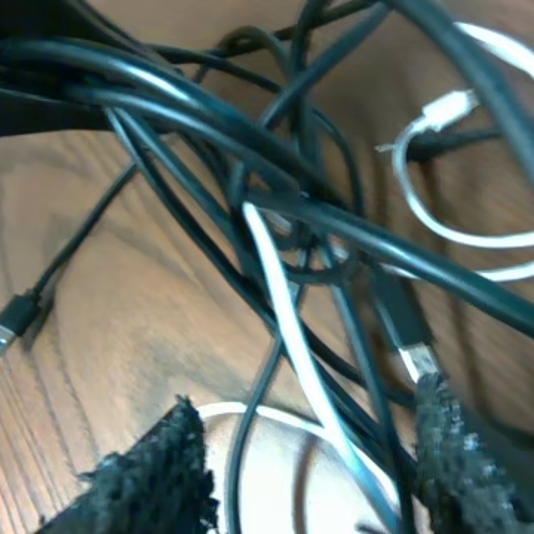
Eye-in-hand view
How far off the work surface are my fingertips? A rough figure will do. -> I'd estimate 77 mm.
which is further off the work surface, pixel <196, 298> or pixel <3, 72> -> Pixel <3, 72> is higher.
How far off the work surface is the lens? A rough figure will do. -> The camera is at 171 mm.
